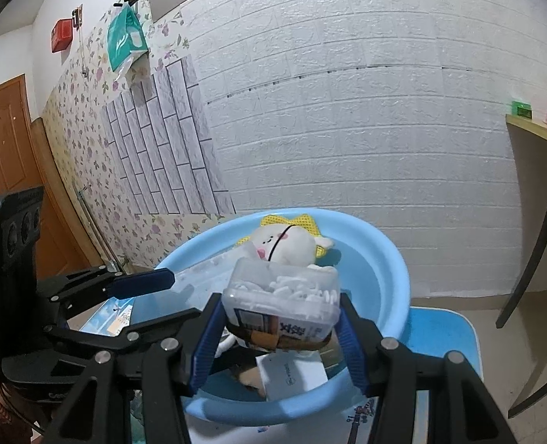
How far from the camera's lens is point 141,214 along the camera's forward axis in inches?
43.18

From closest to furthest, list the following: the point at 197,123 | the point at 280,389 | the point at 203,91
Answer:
1. the point at 280,389
2. the point at 203,91
3. the point at 197,123

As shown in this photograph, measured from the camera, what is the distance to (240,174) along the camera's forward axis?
76.5cm

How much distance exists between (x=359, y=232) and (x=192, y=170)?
0.734 metres

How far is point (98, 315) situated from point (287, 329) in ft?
1.406

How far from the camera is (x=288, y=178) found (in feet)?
2.336

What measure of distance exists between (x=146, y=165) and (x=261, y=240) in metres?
0.883

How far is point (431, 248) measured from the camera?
63.7cm

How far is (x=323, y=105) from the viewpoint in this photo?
561 millimetres

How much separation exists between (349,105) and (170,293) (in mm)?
572

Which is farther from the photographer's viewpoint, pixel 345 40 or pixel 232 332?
pixel 345 40

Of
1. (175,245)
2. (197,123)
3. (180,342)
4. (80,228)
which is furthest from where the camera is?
(80,228)

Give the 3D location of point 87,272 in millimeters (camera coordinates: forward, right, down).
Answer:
(160, -166, 41)

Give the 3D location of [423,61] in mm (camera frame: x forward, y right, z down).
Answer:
(392, 360, -401)

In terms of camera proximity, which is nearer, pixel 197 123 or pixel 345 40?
pixel 345 40

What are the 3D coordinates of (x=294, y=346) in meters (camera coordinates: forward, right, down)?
(0.109, 0.010, 0.063)

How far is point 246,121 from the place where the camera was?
661 millimetres

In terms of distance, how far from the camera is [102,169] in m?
1.045

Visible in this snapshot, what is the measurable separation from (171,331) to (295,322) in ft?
0.217

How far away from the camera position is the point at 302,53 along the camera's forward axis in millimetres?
501

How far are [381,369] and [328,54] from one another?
63.9cm

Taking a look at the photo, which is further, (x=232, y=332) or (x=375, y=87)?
(x=375, y=87)

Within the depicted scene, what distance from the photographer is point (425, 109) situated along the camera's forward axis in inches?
18.03
